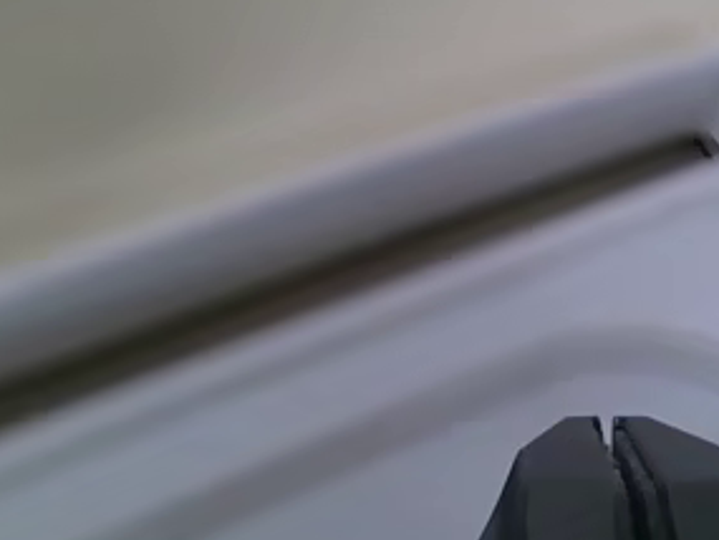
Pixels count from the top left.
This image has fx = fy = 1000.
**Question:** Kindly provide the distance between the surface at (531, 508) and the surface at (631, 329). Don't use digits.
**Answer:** two inches

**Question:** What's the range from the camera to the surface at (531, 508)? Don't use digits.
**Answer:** three inches

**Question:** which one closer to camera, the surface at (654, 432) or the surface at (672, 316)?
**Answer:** the surface at (654, 432)

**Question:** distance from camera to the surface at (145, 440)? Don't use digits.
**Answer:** four inches

